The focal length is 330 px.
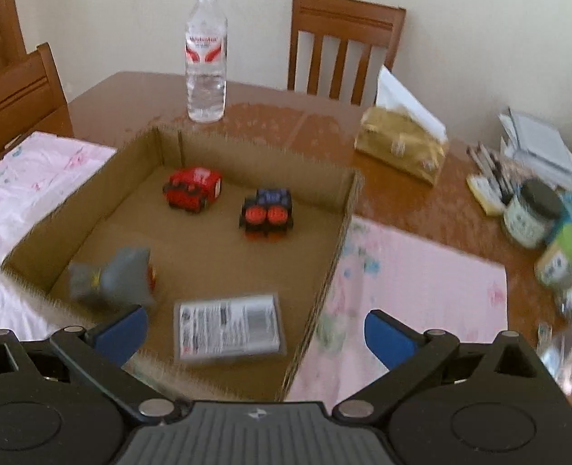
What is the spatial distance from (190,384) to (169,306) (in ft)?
0.358

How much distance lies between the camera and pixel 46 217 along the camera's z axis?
25.1 cm

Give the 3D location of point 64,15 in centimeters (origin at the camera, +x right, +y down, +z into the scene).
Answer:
(-111.7, -113.5, 119.4)

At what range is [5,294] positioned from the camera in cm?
26.4

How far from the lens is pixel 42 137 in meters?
0.457

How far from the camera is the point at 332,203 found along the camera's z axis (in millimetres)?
367

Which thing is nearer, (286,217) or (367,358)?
(367,358)

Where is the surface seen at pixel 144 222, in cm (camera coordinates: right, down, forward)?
(-15.1, -1.1, 33.8)

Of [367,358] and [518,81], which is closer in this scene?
[367,358]

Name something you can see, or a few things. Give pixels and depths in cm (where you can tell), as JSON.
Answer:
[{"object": "cardboard box", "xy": [336, 247]}, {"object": "labelled grey packet", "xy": [228, 326], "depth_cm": 25.5}, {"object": "red toy car", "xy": [193, 189], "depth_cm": 33.6}, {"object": "tissue pack", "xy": [402, 142], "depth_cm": 43.7}]

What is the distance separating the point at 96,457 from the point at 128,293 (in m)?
0.223

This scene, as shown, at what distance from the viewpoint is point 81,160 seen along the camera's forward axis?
41.8cm

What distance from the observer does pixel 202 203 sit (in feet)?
1.146

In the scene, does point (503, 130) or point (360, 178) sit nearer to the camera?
point (360, 178)

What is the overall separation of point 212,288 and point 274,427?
25.3 cm

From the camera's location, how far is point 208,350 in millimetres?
241

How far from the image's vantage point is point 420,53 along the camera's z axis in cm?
100.8
